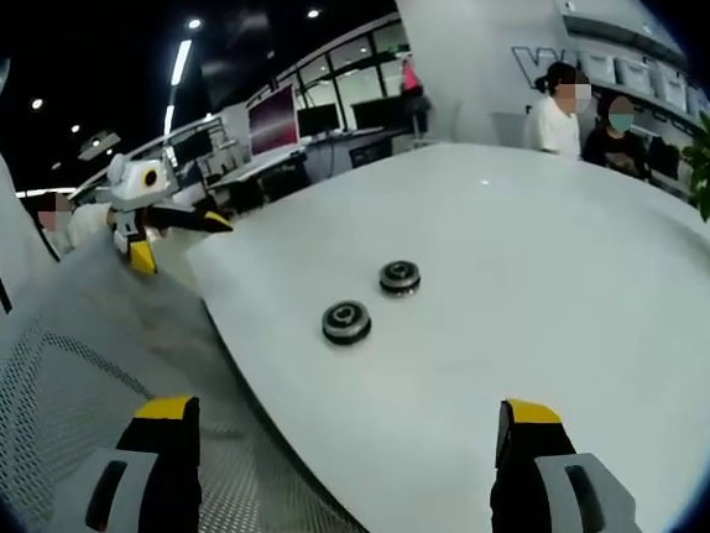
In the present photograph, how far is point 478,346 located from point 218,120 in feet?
19.563

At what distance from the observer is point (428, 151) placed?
960mm

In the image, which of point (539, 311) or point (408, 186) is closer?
point (539, 311)

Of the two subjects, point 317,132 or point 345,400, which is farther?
point 317,132

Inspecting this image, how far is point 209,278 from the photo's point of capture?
38.8 centimetres

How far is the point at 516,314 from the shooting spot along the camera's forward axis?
206 millimetres

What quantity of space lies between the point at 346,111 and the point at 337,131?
1.316 metres

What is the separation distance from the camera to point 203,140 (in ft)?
9.265

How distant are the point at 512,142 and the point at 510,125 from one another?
0.157 m

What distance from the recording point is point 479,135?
1.938 metres

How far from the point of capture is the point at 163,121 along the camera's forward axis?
3376mm

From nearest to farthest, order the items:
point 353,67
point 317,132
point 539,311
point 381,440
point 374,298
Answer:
point 381,440, point 539,311, point 374,298, point 317,132, point 353,67

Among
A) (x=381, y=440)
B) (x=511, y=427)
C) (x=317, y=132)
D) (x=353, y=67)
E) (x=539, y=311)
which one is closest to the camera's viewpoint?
(x=511, y=427)

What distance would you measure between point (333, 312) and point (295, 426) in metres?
0.106

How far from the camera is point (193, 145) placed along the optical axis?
2744 mm

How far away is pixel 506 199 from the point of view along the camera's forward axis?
0.426 m

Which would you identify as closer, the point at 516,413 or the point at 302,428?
the point at 516,413

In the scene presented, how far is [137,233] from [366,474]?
1.071 feet

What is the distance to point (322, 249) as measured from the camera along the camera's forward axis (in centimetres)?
38.9

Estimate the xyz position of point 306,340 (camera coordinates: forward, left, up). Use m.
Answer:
(0.236, 0.046, -0.070)

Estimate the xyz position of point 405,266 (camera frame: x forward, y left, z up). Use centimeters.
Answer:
(26.9, -5.2, 0.0)

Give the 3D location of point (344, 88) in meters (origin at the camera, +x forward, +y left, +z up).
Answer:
(3.386, 0.141, 2.774)

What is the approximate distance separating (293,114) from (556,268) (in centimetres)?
79.5
